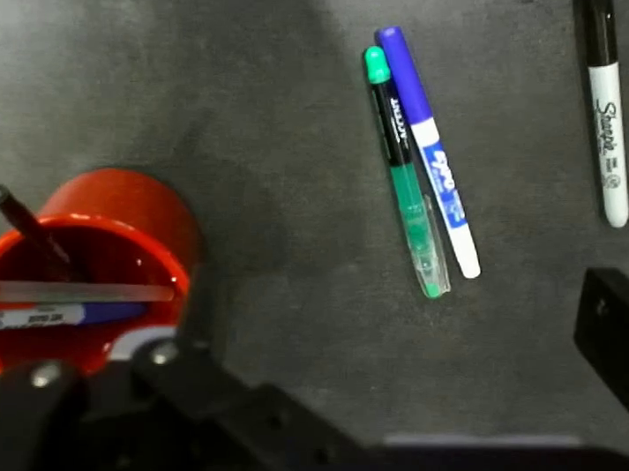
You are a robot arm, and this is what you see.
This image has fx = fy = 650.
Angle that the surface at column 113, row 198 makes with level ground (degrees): 87
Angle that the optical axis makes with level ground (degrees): 67
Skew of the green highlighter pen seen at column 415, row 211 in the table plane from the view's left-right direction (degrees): 73
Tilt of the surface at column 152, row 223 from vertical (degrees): 2
